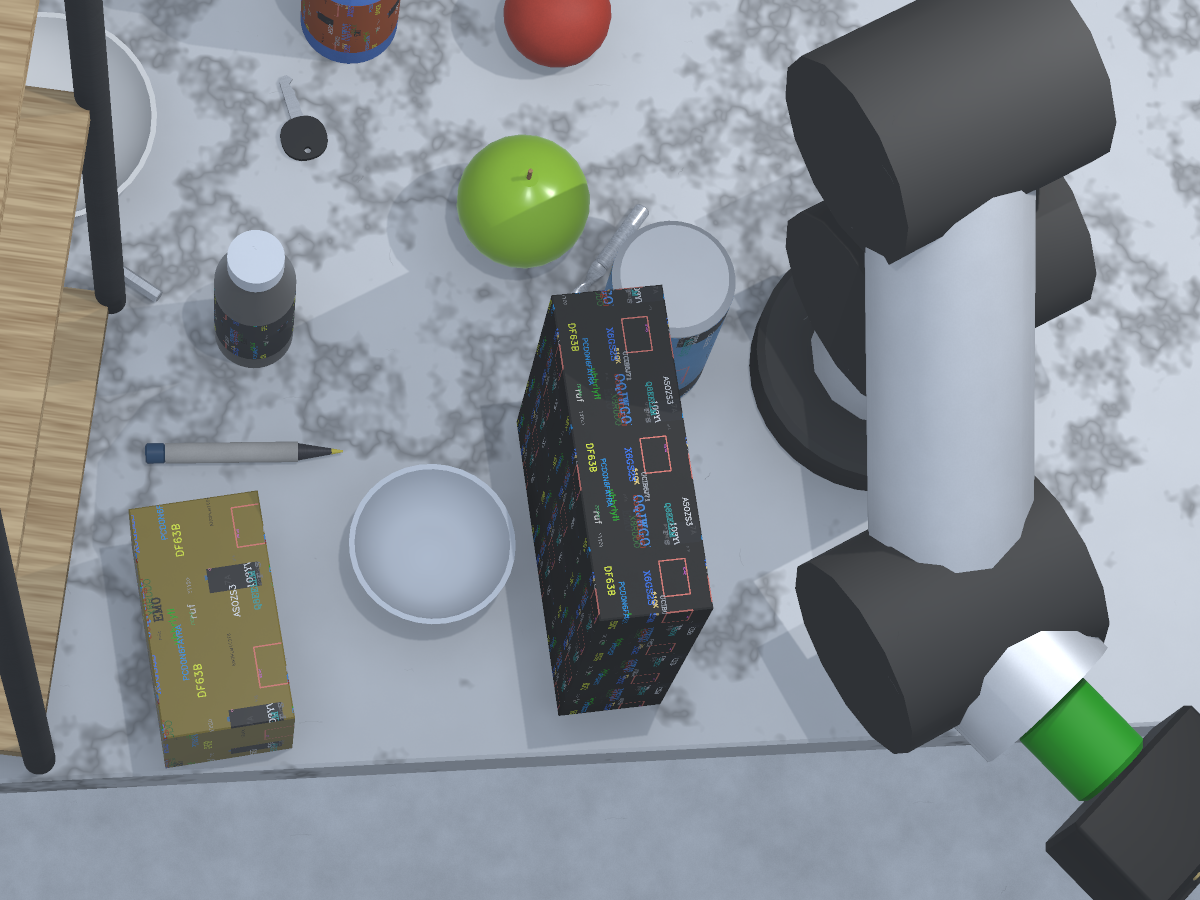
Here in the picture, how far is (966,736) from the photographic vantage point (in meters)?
1.64

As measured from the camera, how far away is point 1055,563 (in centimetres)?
160.5

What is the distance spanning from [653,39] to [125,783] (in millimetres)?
526

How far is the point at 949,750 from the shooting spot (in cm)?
274.0

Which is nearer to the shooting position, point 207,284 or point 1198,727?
point 1198,727

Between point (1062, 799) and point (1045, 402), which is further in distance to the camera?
point (1062, 799)

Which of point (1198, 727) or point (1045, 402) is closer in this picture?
point (1198, 727)

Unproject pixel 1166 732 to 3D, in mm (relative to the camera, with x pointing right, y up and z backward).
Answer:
(285, -142, -1631)

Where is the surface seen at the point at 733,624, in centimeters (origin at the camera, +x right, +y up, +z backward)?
(7.3, -9.6, -177.8)

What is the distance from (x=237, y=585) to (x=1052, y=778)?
1224 millimetres

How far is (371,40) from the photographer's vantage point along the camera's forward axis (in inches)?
72.10

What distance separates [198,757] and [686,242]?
37.4cm

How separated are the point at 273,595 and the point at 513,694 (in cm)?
15.3

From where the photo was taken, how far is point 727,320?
183.2 centimetres

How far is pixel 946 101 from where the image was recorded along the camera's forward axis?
150.6 centimetres

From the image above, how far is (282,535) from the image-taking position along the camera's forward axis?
5.790 ft

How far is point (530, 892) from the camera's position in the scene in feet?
8.74

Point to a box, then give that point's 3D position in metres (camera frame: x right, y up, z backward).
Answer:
(612, 500), at (0.006, -0.025, -1.579)
